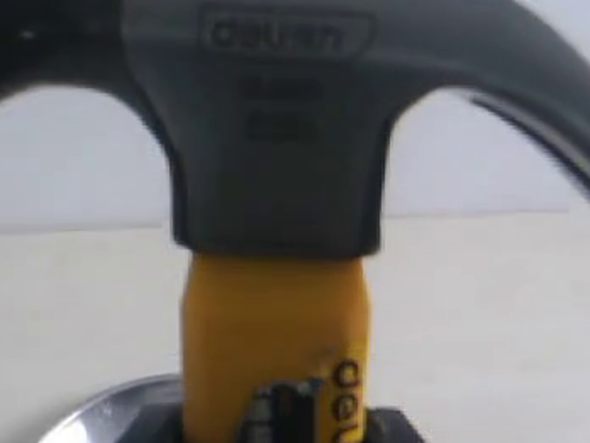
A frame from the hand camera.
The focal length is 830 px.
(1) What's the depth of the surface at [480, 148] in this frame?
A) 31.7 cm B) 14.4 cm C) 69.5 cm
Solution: C) 69.5 cm
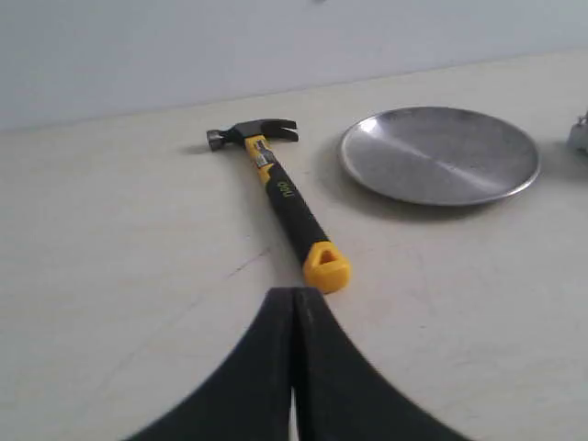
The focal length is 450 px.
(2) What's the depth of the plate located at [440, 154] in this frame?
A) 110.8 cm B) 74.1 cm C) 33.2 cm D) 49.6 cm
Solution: D) 49.6 cm
